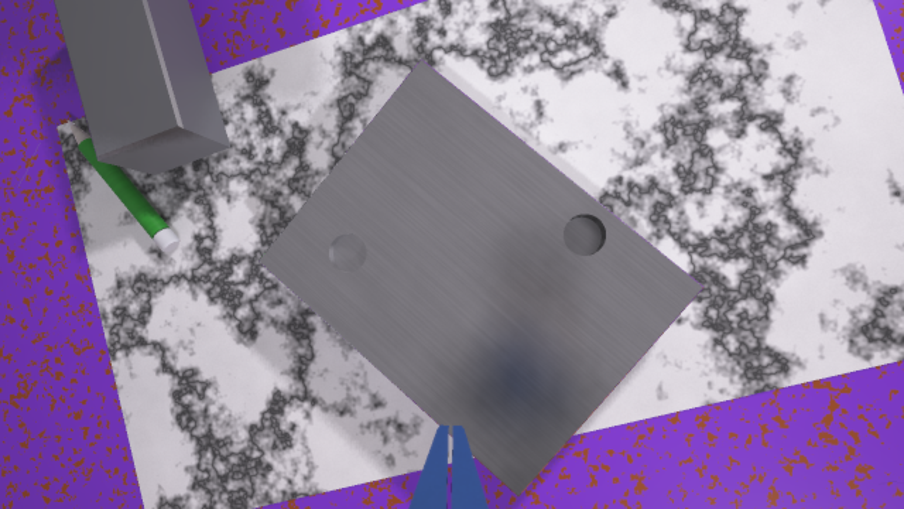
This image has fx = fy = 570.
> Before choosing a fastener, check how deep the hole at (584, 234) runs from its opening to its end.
1.6 cm
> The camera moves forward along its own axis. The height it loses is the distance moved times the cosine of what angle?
8 degrees
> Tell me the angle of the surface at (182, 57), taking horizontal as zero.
90 degrees
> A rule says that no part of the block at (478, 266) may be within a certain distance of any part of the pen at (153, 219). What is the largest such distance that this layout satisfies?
6.0 cm
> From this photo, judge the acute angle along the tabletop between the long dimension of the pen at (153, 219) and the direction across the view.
48 degrees
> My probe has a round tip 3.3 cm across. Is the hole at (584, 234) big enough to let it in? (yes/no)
no
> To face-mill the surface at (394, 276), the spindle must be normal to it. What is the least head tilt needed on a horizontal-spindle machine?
90 degrees
